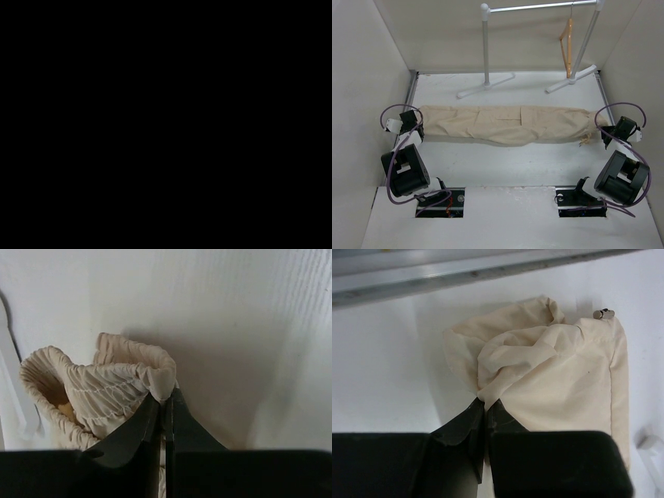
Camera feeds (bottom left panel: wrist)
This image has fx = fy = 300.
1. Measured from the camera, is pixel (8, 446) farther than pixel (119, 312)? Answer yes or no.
yes
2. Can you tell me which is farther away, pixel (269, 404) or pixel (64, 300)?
pixel (64, 300)
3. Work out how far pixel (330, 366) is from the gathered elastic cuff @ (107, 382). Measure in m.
roughly 0.118m
